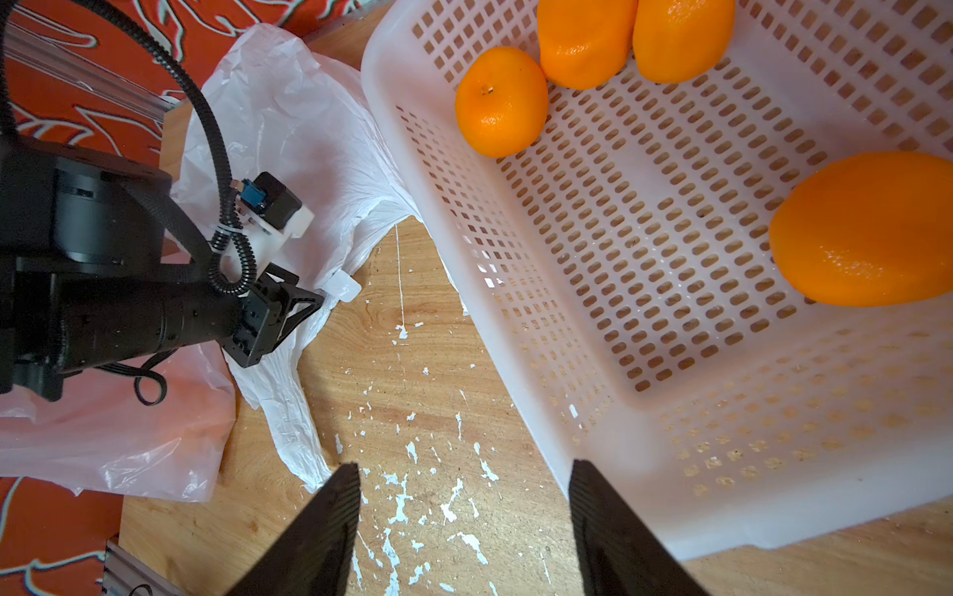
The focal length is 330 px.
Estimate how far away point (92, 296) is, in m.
0.210
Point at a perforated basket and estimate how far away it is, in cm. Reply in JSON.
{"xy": [742, 361], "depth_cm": 21.5}
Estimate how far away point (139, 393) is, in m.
0.363
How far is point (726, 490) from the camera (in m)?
0.143
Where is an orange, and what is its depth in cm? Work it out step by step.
Pixel: (861, 226)
Endpoints: (861, 154), (861, 306)
Size in the image = 306 − 154 = 152 px
Real size ≈ 7.2 cm
Depth = focal length × real size / size in the image = 330 × 7.2 / 152 = 15.6 cm
